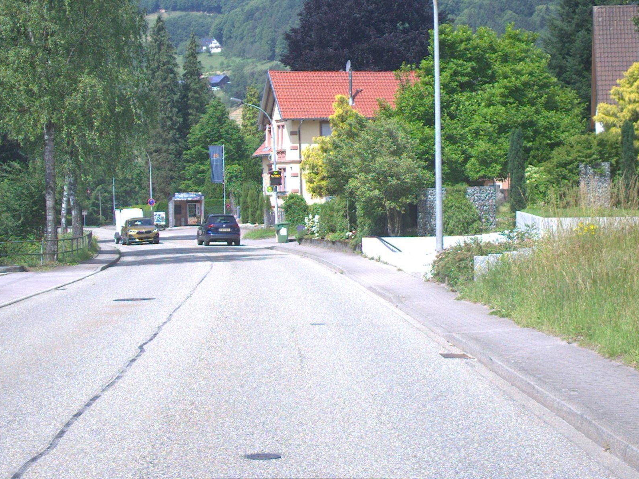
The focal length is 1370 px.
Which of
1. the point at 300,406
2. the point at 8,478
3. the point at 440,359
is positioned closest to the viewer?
the point at 8,478

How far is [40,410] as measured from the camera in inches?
430

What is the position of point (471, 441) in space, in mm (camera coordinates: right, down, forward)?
(1037, 1373, 9384)

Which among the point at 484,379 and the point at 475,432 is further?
the point at 484,379

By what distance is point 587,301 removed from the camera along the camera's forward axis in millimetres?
16217

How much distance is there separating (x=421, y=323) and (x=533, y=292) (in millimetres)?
1668

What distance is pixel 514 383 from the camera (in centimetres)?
1257

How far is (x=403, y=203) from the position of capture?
46535 millimetres

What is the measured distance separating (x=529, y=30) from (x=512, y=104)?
14.4ft

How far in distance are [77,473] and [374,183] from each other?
38.6 meters

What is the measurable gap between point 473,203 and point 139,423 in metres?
37.7

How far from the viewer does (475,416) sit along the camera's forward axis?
10541mm

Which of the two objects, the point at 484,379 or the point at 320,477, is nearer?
the point at 320,477

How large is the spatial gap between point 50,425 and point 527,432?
3462mm

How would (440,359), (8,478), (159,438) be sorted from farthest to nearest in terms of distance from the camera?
(440,359) > (159,438) > (8,478)

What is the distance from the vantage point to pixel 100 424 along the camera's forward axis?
396 inches

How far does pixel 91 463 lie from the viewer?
8.49 meters

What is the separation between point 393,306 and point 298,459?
1451cm

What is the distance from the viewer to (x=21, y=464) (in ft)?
27.8

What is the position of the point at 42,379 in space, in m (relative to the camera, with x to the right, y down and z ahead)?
(-2.65, 1.34, 13.08)

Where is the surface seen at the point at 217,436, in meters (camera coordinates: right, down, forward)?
(-0.71, 1.37, 9.56)

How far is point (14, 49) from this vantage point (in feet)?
143

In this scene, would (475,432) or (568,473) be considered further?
(475,432)
